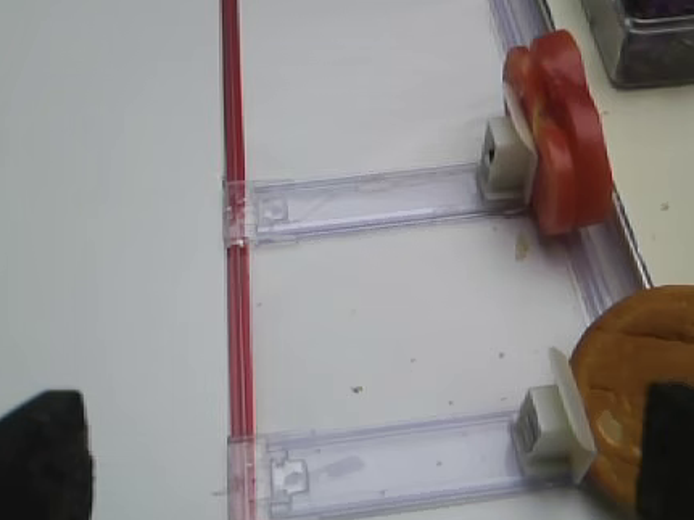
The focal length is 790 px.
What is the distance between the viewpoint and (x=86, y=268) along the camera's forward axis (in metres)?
0.393

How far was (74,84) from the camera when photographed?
1.520ft

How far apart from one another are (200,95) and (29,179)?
0.103 m

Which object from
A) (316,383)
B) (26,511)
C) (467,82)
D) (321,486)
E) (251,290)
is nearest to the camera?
(26,511)

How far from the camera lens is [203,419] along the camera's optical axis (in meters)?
0.347

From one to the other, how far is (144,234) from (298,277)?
3.33 inches

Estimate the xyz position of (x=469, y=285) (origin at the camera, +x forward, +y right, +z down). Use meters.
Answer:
(0.376, 0.059, 0.012)

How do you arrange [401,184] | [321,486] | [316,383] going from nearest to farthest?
[321,486] < [316,383] < [401,184]

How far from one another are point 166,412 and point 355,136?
179 mm

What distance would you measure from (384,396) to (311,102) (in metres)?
0.183

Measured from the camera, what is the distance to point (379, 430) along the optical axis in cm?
33.9

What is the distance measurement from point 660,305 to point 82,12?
1.264 ft

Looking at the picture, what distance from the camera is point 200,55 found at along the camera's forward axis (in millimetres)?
471

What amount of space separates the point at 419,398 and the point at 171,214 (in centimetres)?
16.1

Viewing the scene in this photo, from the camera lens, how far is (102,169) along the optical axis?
0.427m

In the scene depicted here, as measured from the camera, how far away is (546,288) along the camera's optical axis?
0.373 metres

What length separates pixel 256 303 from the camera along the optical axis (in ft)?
1.238

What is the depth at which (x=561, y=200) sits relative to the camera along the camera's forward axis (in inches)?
13.57

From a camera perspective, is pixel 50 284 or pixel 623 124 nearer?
pixel 50 284

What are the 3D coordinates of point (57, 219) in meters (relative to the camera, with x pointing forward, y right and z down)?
(0.411, -0.149, -0.021)

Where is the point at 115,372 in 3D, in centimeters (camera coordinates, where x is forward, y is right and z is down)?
(36.2, -10.5, 5.1)

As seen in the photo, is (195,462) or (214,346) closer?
(195,462)

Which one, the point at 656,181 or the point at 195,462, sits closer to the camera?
the point at 195,462
